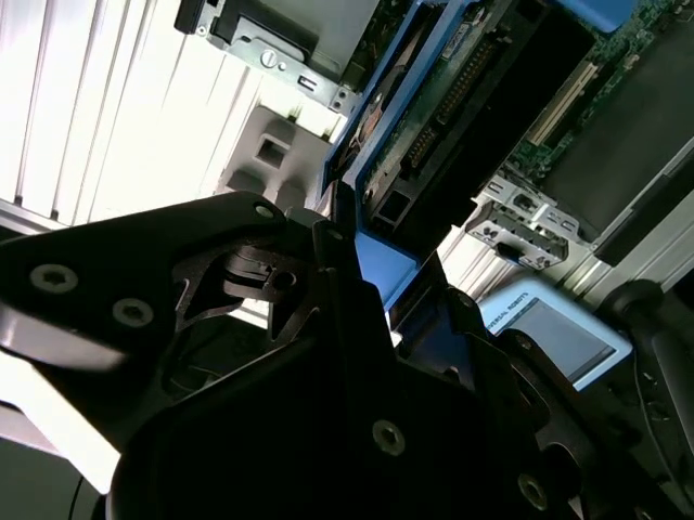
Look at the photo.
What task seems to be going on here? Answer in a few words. Handling computer parts with a gripper
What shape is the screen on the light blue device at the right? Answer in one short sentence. The screen is rectangular.
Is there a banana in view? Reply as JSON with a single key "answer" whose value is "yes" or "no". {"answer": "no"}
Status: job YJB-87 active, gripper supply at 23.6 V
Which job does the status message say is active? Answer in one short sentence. The active job is YJB-87.
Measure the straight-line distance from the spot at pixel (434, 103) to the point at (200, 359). 175 centimeters
